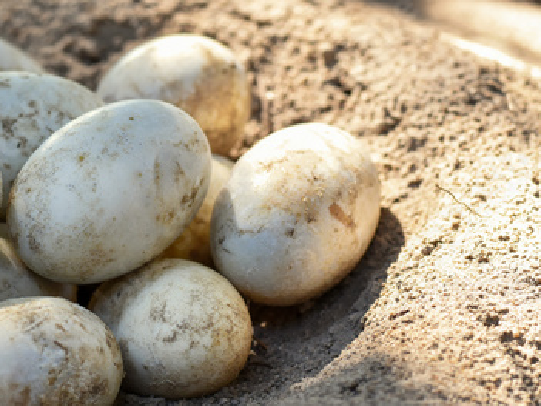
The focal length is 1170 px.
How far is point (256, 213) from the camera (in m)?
0.347
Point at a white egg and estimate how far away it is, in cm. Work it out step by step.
Pixel: (108, 192)
Edges: (20, 255), (199, 127)
Span in the image = √((199 − 20)² + (255 − 127)²) = 220 px
Real span ≈ 6.2 cm
Depth = focal length × real span ÷ span in the image = 1170 × 6.2 ÷ 220 = 33.0 cm
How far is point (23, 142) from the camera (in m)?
0.358
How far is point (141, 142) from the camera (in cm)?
33.0
